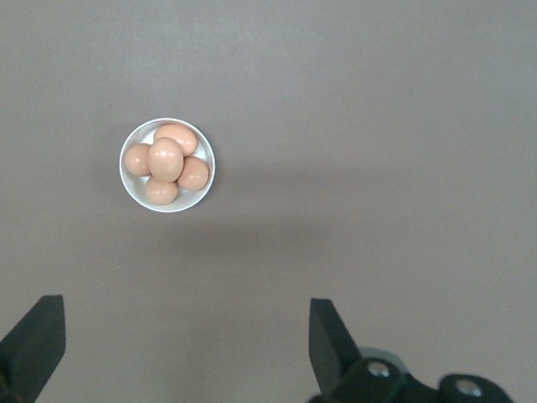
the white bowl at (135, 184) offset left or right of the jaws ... 92 mm left
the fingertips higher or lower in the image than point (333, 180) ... lower
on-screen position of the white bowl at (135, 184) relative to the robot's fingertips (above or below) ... above
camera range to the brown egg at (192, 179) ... 515 mm
